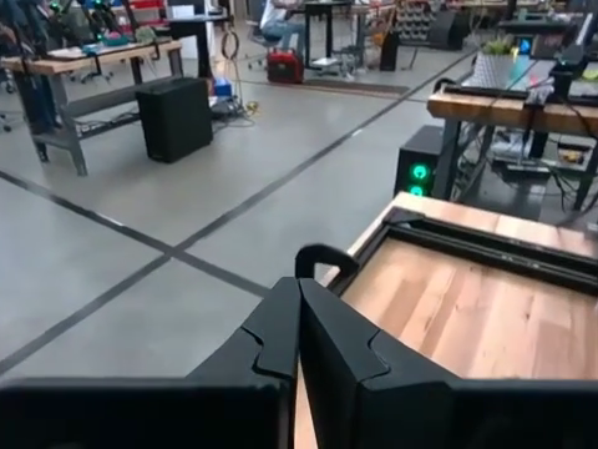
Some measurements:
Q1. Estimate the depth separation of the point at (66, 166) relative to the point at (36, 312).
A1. 1.35 meters

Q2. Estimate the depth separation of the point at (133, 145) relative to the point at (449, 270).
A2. 2.77 meters

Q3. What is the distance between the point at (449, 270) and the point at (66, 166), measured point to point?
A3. 3.18 meters

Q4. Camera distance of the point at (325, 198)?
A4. 2.55 meters

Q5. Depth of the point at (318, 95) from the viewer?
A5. 4.60 meters

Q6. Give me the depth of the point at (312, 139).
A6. 3.45 meters

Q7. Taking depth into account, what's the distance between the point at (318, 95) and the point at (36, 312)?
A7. 3.72 meters

